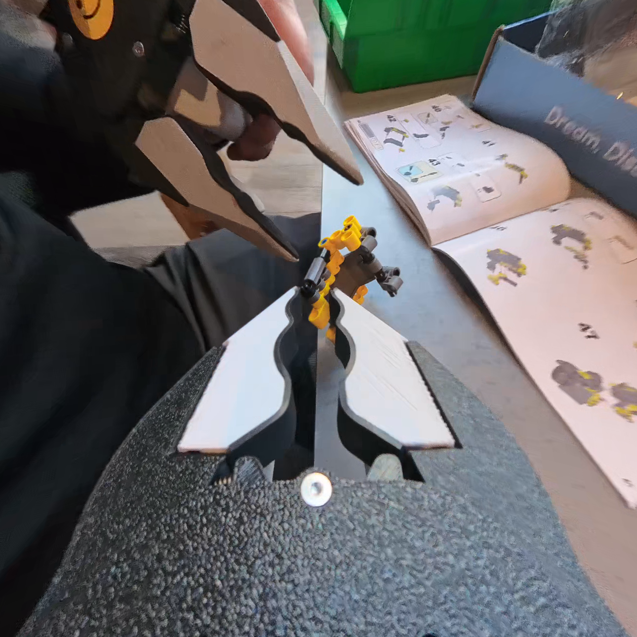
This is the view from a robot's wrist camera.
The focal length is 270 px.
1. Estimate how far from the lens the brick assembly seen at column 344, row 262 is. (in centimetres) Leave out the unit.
16.0
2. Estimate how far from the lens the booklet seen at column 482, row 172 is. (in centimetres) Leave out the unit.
22.2
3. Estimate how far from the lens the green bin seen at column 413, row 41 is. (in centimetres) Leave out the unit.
28.2
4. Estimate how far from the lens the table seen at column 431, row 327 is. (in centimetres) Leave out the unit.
18.3
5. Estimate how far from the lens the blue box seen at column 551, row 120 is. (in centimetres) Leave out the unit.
23.1
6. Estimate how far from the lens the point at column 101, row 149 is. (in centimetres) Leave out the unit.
24.3
